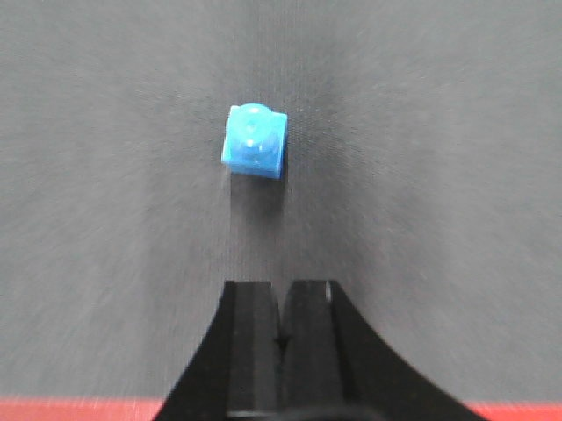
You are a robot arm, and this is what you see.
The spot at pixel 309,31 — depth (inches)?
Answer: 11.2 inches
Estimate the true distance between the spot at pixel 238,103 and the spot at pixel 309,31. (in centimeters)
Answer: 6.7 centimeters
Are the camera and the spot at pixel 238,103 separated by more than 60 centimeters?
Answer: No
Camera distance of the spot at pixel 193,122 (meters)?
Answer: 0.280 meters
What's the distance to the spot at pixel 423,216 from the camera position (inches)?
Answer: 10.6 inches
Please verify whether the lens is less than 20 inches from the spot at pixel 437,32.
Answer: Yes
